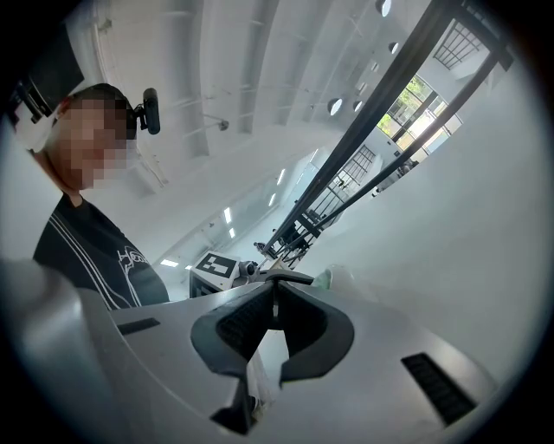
### Depth of the surface at [280, 152] from the viewer?
13.6 feet.

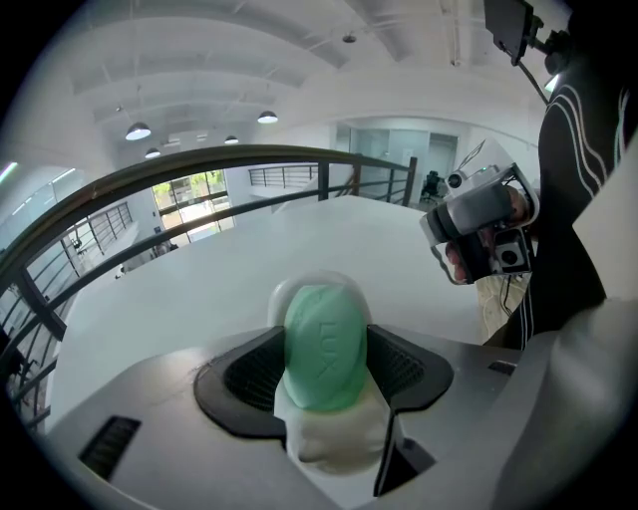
### Depth of the surface at [454, 297] from the viewer?
0.7 feet.

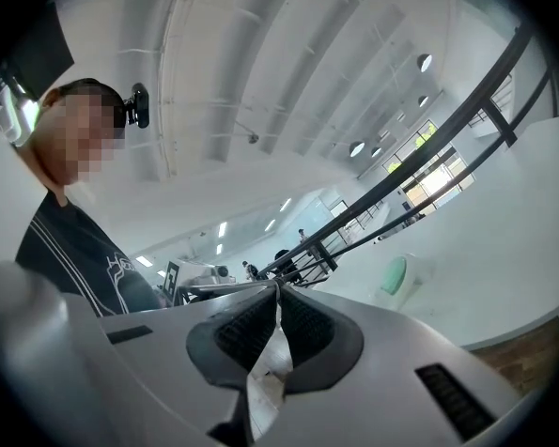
### Depth of the surface at [276, 219] from the viewer?
22.3 feet.

